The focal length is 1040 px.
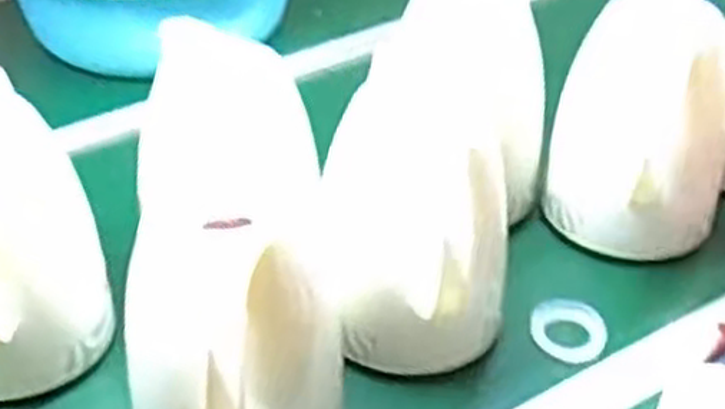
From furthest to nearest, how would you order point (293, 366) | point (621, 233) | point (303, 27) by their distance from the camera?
1. point (303, 27)
2. point (621, 233)
3. point (293, 366)

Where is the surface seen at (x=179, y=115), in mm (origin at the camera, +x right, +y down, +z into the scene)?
(-140, -68, 797)

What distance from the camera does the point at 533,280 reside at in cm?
91.8

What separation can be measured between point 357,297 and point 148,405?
0.569 ft

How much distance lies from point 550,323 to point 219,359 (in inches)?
14.43

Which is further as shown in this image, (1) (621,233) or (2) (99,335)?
(1) (621,233)

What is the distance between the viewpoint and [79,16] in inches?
47.31

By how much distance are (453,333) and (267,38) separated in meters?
0.571

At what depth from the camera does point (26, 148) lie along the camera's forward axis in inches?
29.33

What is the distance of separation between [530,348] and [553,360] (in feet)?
0.069

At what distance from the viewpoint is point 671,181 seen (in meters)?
0.875

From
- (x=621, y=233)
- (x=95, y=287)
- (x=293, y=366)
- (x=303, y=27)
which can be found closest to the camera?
(x=293, y=366)

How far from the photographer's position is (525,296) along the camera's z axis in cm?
89.9

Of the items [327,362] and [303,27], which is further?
[303,27]

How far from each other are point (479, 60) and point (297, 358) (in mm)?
346

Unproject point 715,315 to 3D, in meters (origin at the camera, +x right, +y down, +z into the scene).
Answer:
(0.305, 0.095, 0.907)

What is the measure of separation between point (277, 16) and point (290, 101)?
44.4 centimetres

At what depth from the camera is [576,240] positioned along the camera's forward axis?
3.149 ft

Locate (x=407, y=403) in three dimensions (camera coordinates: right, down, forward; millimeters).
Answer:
(35, 155, 808)

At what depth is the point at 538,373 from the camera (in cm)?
83.8

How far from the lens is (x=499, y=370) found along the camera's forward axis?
838 mm

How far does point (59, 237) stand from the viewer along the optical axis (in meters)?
0.770

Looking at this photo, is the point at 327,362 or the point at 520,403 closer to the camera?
the point at 327,362
